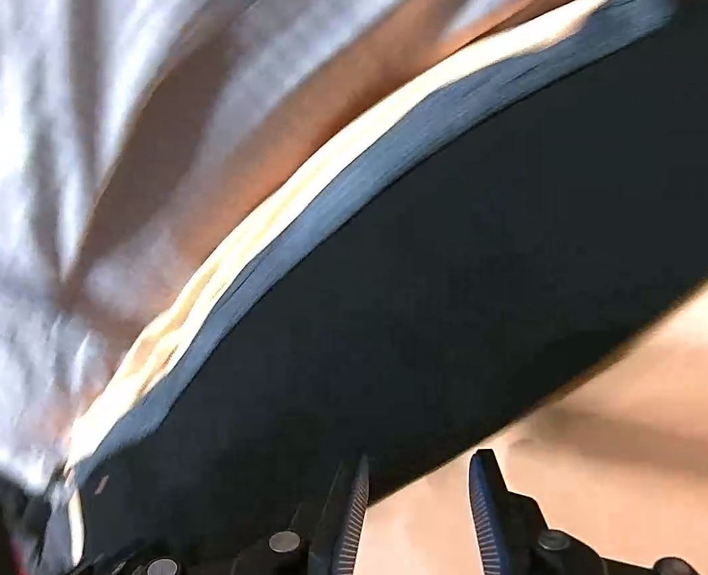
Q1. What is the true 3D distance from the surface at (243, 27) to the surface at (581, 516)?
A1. About 31.1 centimetres apart.

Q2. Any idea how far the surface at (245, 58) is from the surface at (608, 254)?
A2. About 23.6 centimetres, straight-line.

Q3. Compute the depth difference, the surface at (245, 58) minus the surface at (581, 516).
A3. The gap is 10.9 centimetres.

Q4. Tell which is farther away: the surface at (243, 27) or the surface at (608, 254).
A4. The farther one is the surface at (243, 27).

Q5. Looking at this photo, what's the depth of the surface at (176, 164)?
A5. Around 28.1 centimetres.

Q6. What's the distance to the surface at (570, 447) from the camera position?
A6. I'd estimate 13.5 centimetres.

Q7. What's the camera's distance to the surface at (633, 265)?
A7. Its depth is about 13.7 centimetres.

